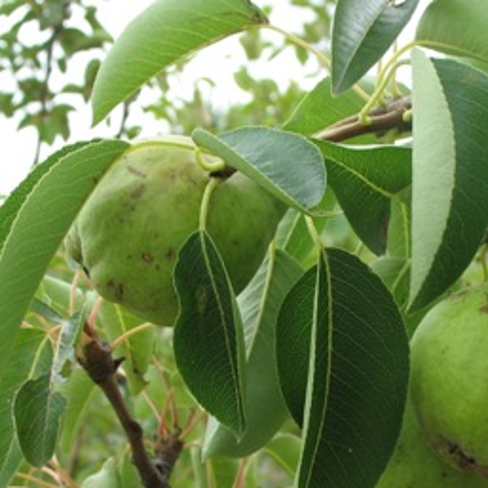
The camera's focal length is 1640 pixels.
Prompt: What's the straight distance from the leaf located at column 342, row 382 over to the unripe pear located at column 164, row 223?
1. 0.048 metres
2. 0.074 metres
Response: 2

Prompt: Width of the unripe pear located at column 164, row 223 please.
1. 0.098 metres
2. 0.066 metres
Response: 2

